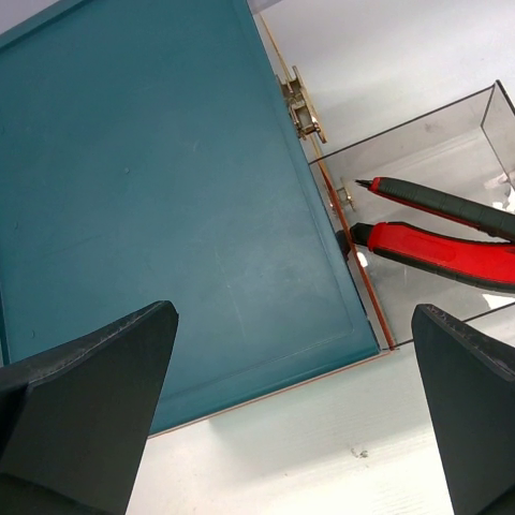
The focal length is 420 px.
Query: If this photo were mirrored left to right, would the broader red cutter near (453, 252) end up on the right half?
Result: no
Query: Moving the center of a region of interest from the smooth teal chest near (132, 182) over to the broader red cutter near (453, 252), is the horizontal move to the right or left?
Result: right
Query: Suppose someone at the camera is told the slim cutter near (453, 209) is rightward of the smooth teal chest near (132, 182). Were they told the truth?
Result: yes
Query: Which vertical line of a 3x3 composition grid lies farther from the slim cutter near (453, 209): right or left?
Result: left
